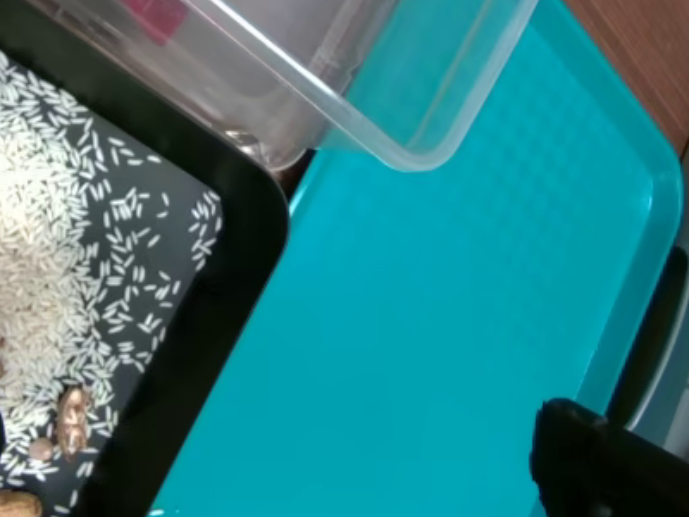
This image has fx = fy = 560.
The gripper's remaining advance to be level with the black tray seen at x=57, y=45 is 124 millimetres.
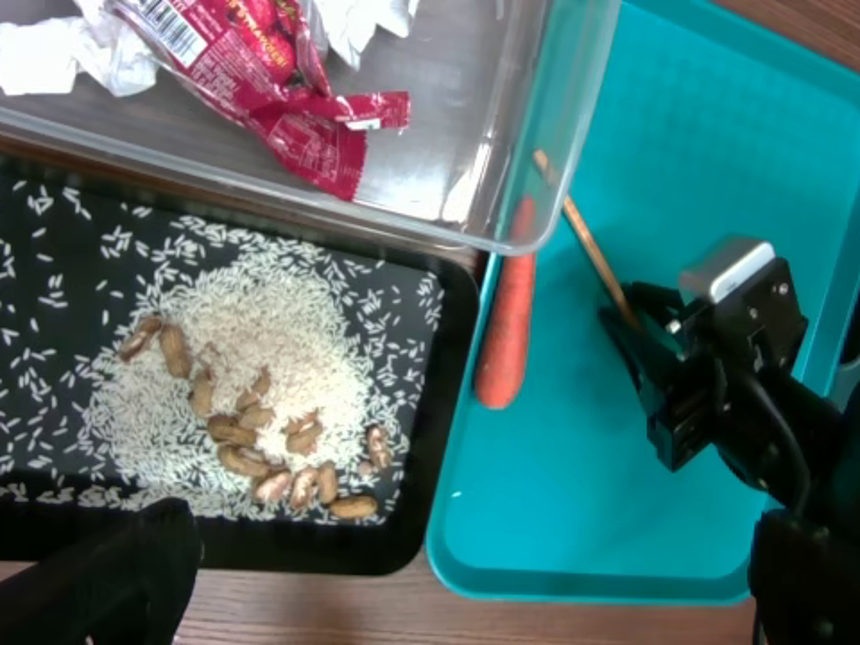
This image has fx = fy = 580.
The gripper's remaining advance to be level with the red wrapper seen at x=237, y=45 is 226 millimetres.
